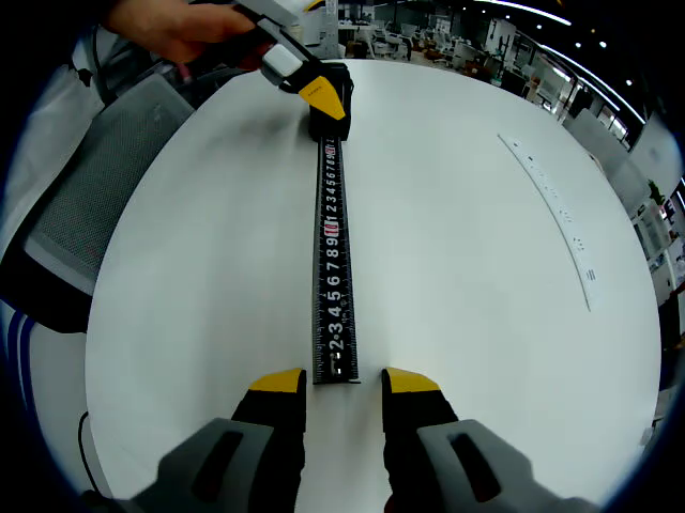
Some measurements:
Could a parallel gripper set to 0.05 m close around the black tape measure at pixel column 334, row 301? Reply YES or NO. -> YES
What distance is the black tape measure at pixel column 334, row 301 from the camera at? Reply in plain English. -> The black tape measure at pixel column 334, row 301 is at a depth of 0.134 m.
